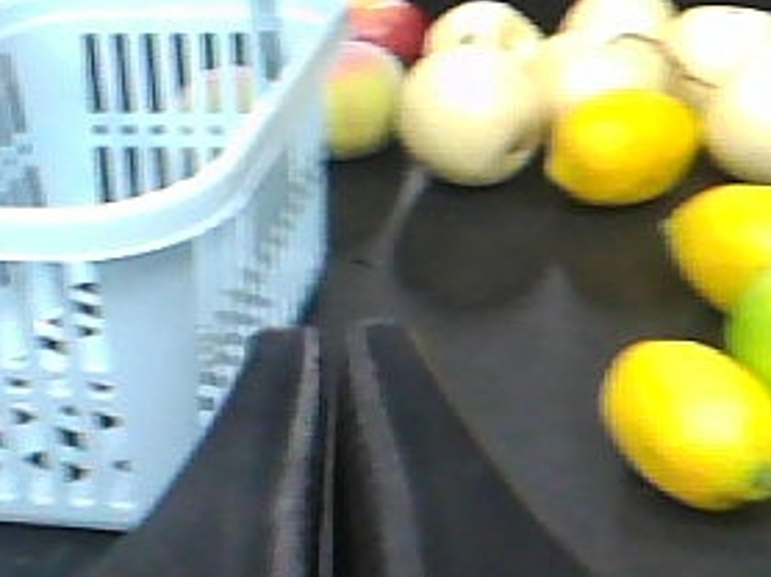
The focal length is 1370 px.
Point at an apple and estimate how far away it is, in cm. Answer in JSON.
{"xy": [472, 115], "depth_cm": 77.1}
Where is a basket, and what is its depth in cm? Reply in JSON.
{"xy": [45, 217], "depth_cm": 46.0}
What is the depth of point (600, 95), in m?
0.770
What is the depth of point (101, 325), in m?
0.490
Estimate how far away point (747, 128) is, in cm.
74.3
